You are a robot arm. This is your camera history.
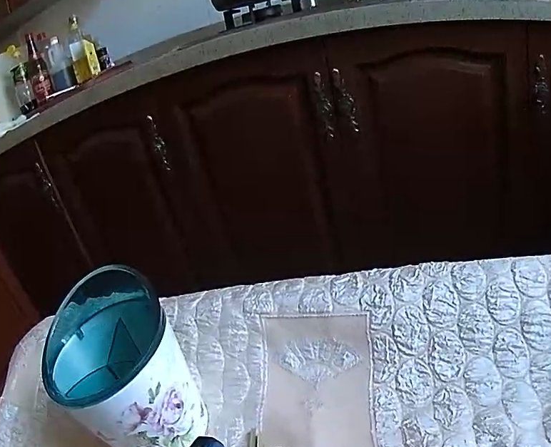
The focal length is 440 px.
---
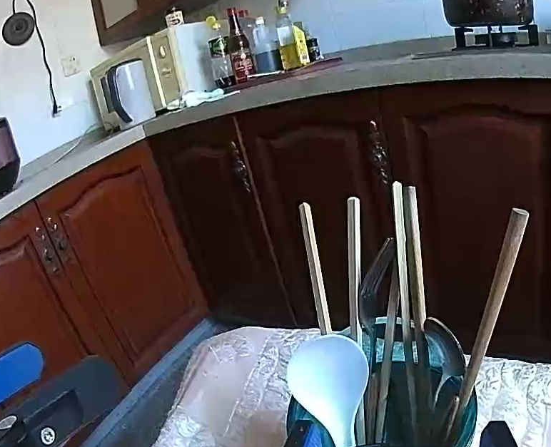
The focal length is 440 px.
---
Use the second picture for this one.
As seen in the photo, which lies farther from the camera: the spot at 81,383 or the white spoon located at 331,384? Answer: the white spoon located at 331,384
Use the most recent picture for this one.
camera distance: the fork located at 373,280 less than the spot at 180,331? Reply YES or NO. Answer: YES
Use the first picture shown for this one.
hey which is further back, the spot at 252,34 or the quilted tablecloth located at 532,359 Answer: the spot at 252,34
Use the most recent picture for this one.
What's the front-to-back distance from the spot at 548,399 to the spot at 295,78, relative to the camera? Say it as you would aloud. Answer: seventy-four centimetres
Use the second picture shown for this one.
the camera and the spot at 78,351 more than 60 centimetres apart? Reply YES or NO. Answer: YES
